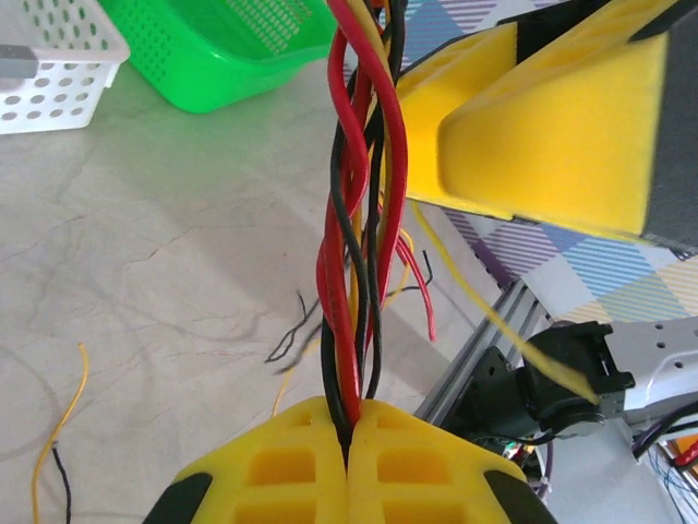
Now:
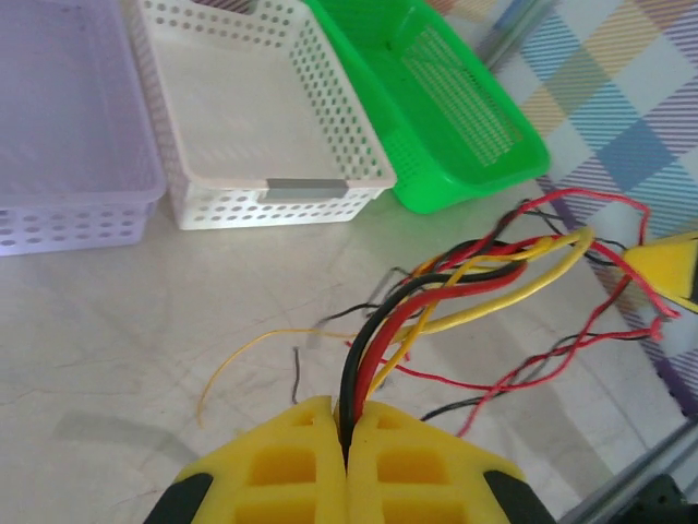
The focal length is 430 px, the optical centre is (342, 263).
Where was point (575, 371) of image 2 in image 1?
[403, 269]
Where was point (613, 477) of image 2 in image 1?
[450, 364]
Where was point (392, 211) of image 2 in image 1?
[153, 111]
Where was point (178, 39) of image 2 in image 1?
out of view
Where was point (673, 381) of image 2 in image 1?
[488, 259]
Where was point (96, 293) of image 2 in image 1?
out of view
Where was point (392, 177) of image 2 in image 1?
[122, 47]
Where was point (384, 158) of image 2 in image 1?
[106, 22]
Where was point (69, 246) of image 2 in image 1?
out of view
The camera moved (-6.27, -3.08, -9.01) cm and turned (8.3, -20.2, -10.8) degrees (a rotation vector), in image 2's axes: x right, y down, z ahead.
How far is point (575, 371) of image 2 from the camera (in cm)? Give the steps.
Same point in image 1: (403, 269)
Lens distortion: small
Corrected for the turn = (403, 269) rotated by (-8.3, 20.2, 10.8) degrees = (566, 366)
Disparity in x = 566 - 575 = -9 px, too small to triangulate
Depth by eye ≈ 54.0 cm
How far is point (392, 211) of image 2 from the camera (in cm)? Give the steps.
Same point in image 1: (153, 111)
Lens distortion: small
Corrected for the turn = (153, 111) rotated by (-8.3, 20.2, 10.8) degrees = (341, 171)
Disparity in x = 341 - 392 = -51 px
Pixels from centre = 341 - 342 = -1 px
Depth = (focal length * move right - pixels from centre * move ahead) / disparity = (430 * (-6.27) - (-1) * (-9.01)) / (-51) = (-2696.1 - 9.01) / (-51) = -2705.11 / (-51) = 53.0 cm
